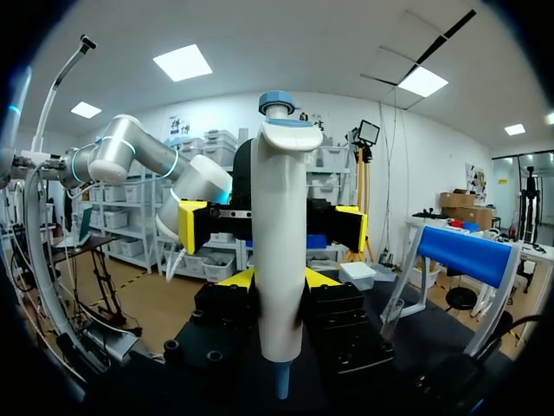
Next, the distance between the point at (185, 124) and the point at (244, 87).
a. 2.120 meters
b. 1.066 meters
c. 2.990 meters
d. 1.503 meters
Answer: b.
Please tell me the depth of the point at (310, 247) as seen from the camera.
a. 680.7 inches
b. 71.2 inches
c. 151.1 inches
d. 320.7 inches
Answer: b.
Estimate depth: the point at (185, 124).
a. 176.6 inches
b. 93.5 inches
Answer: b.
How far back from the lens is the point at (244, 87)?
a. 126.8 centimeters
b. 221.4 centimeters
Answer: b.
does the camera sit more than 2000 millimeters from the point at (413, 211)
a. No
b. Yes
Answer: b.
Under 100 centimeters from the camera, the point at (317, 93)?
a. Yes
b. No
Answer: b.
